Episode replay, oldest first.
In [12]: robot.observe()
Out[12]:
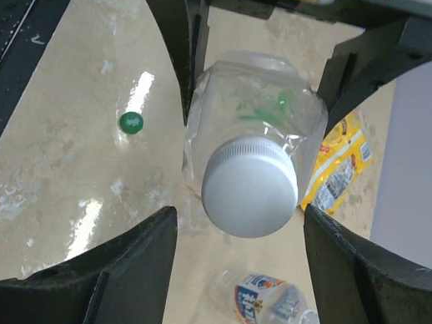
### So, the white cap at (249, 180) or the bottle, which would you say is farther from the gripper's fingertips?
bottle

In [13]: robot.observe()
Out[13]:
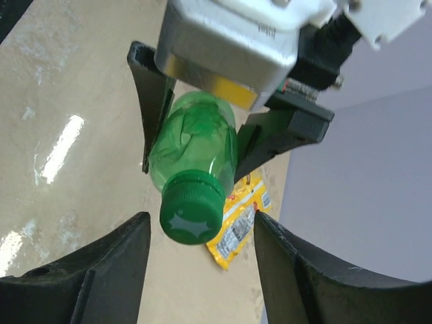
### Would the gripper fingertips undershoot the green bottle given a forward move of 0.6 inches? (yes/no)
Yes.

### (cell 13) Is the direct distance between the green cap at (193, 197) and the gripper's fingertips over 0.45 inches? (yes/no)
Yes.

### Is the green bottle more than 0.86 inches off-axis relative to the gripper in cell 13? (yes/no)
No.

